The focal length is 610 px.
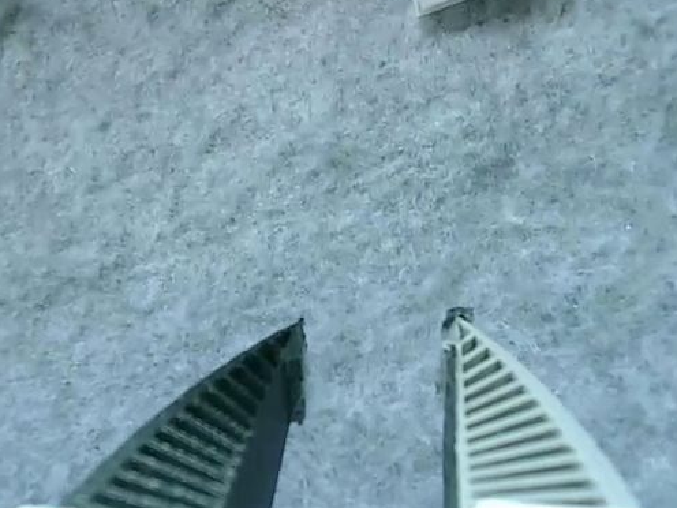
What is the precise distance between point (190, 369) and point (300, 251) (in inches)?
2.00

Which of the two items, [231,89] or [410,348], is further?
[231,89]

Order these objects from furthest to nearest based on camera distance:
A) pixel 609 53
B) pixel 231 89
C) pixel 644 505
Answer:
pixel 231 89, pixel 609 53, pixel 644 505

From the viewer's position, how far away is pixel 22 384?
0.203 meters

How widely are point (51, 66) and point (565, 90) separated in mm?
181

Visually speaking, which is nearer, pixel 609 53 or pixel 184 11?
pixel 609 53

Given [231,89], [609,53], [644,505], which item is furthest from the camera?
[231,89]

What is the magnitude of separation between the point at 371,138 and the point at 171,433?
12.5 centimetres

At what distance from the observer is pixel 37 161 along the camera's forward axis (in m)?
0.221

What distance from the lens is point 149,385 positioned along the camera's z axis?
7.63 inches

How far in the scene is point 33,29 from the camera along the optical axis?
23.4 cm

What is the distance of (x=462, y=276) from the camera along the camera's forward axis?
0.183 metres

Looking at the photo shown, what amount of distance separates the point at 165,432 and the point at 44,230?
5.61 inches

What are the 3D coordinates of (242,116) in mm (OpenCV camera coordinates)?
(-33, -47, 208)

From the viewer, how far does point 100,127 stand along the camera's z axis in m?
0.219

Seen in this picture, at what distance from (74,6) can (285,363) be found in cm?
18.2

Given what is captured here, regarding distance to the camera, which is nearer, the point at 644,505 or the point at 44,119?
the point at 644,505

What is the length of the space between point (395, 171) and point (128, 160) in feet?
0.306

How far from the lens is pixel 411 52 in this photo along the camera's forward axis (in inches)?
7.92

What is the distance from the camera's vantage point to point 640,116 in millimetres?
182

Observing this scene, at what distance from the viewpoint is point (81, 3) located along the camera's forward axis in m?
0.232

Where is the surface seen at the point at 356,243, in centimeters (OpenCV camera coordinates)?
(0.6, -0.3, 19.1)

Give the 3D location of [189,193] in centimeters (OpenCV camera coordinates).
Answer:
(-5.0, -2.0, 20.6)
